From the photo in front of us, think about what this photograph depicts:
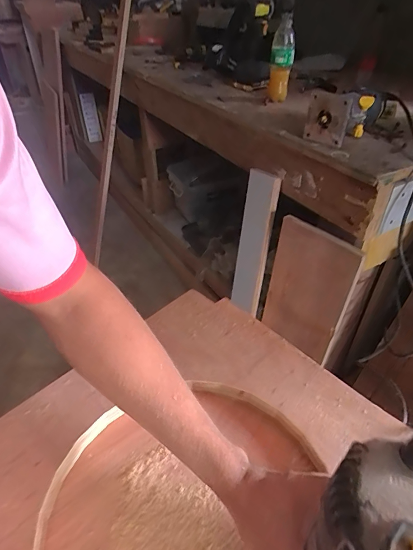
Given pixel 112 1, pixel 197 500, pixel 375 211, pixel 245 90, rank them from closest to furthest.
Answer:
pixel 197 500 < pixel 375 211 < pixel 245 90 < pixel 112 1

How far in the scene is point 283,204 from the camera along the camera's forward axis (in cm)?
84.6

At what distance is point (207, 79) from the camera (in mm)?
1172

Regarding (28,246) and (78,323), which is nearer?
(28,246)

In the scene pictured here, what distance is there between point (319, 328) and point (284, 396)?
0.431 metres

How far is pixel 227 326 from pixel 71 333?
9.11 inches

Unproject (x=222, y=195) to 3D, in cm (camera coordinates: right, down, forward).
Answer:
(6.2, -30.6, 142.7)

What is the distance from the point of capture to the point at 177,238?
61.46 inches

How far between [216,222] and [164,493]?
122.1 cm

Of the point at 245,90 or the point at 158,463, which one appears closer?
the point at 158,463

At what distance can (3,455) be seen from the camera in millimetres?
390

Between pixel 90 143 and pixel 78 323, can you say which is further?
pixel 90 143

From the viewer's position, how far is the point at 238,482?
309mm

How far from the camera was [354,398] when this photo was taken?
0.445 m

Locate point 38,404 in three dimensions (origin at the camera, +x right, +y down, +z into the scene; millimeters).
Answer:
(-197, 153, 435)

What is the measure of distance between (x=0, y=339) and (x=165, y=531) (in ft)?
4.285

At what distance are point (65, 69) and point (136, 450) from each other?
2.408m

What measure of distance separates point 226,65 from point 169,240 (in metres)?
0.721

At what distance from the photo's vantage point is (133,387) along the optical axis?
1.099 feet

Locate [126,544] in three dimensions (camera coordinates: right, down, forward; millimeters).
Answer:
(-75, 253, 346)

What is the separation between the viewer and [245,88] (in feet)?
3.392

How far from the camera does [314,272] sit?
31.17 inches

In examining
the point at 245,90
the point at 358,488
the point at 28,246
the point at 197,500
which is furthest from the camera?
the point at 245,90
